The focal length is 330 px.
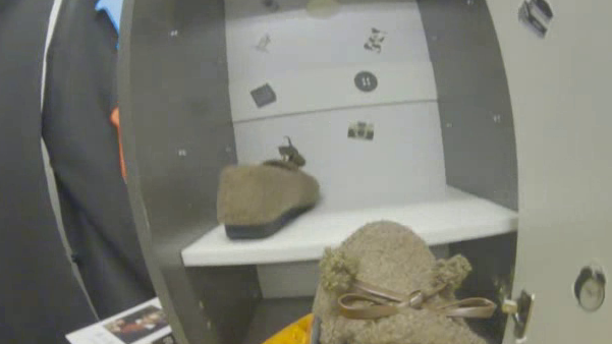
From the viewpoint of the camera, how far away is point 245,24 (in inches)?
20.98

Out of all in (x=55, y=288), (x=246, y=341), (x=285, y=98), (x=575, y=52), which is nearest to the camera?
(x=575, y=52)

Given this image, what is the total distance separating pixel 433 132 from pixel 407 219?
0.768 ft

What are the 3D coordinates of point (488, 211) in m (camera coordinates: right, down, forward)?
(0.197, 0.047, 0.314)

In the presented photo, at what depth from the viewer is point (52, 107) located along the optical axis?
78.6cm

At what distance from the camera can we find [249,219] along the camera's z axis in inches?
12.58

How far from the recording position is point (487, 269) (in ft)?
1.155

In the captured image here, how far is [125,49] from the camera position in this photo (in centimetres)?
26.0

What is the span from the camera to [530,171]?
24.3 centimetres

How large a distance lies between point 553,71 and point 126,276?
1.040 m

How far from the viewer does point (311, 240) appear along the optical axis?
314 mm

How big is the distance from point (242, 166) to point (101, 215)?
703mm

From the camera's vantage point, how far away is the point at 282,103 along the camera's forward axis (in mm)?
534

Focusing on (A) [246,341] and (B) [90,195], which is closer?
(A) [246,341]

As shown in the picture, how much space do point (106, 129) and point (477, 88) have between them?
88.1 cm

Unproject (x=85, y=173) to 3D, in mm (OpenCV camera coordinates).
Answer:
(-637, -4, 786)

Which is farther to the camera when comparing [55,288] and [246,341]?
[55,288]

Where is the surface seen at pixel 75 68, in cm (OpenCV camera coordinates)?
(-72.6, -38.1, 78.6)

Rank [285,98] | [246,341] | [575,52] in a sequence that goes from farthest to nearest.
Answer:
[285,98] > [246,341] > [575,52]

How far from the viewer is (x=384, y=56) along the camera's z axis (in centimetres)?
51.4

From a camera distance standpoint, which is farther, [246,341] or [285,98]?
[285,98]

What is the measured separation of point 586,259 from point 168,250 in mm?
364

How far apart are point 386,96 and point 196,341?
48.9 cm
